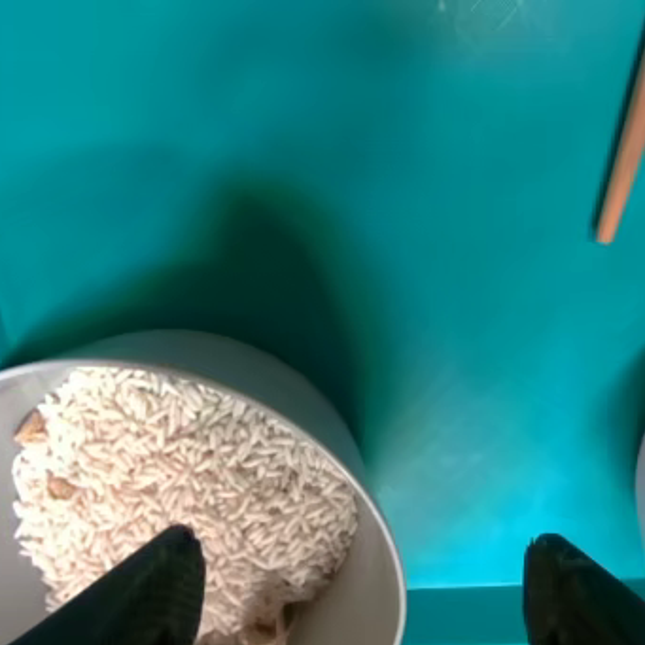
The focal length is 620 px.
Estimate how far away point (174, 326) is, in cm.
16.5
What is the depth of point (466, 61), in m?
0.14
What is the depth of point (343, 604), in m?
0.17
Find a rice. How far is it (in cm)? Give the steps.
Location: (152, 454)
Edge pixels: (14, 462), (339, 563)
Apparent span = sqrt((339 - 14)^2 + (563 - 462)^2) = 340 px
Physical span ≈ 9.6 cm
Depth = focal length * physical span / apparent span = 620 * 9.6 / 340 = 17.5 cm
